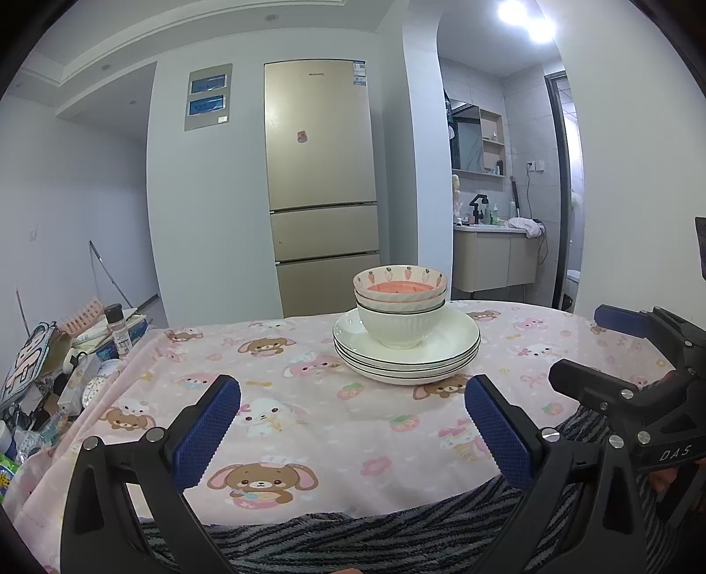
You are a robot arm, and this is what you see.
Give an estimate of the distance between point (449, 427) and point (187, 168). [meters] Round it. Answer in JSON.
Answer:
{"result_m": 2.0}
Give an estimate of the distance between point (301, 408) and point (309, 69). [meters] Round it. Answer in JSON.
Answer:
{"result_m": 1.5}
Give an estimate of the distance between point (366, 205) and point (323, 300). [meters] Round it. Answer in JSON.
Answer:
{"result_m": 0.5}
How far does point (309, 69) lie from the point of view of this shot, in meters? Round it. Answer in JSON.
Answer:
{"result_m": 1.0}
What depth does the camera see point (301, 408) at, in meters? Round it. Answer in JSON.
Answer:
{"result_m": 0.3}
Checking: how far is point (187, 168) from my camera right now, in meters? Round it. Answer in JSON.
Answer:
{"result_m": 1.4}
